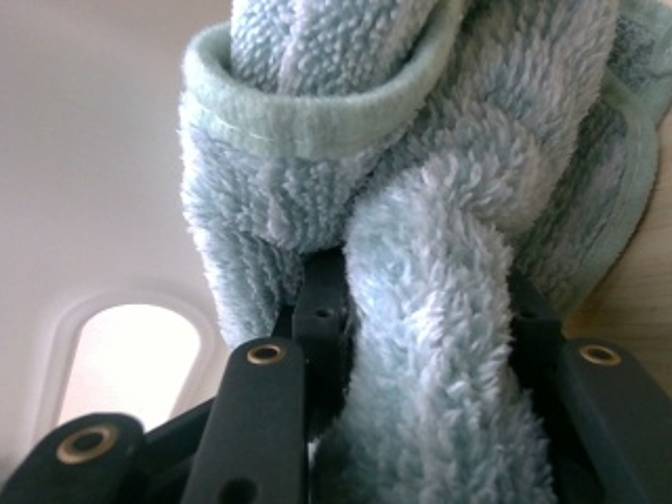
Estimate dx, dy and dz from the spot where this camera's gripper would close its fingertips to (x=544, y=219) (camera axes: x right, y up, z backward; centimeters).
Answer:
(3.1, 1.4, 1.3)

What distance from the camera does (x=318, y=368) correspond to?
75 millimetres

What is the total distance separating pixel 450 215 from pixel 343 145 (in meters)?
0.020

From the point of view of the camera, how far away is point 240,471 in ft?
0.166

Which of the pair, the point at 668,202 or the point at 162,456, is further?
the point at 668,202

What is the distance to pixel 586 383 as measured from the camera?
0.199ft

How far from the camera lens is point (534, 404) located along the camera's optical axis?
69 millimetres

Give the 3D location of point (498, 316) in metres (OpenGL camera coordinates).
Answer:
(0.024, -0.009, -0.066)

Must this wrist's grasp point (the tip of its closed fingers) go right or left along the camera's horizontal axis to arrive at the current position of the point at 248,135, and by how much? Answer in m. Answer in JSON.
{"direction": "left", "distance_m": 0.029}

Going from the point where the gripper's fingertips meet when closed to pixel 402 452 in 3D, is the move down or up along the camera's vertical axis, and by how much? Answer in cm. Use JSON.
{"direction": "down", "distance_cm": 2.0}

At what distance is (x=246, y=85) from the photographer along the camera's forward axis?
7.0 cm

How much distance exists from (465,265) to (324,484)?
0.037 metres

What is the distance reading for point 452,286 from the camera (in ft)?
0.215

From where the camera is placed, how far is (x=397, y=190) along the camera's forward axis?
0.075m

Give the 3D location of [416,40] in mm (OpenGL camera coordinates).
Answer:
(13, 34, -72)

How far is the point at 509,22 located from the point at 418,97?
0.023m

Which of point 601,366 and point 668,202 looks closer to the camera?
point 601,366

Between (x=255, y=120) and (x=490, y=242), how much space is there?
1.60 inches

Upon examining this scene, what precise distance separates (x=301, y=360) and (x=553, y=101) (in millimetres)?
61

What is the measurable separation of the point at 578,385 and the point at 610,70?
2.89 inches

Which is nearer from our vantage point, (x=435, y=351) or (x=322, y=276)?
(x=435, y=351)

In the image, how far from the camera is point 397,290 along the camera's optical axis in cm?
6.8

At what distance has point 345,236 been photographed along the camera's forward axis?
8.3cm

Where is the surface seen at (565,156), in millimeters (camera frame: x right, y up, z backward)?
(43, 18, -82)

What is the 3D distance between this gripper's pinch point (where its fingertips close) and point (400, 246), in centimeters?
4.3
